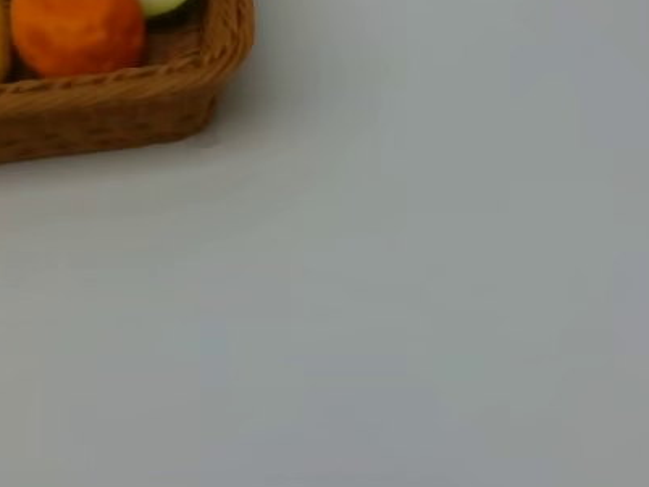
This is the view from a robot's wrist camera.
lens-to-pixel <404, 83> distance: 568 millimeters.
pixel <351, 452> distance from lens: 413 millimeters.
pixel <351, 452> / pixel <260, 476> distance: 39 millimeters.
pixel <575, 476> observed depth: 399 millimeters.
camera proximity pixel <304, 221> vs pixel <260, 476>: Pixel <260, 476>.
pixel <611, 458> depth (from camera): 403 millimeters.
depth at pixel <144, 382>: 445 millimeters.
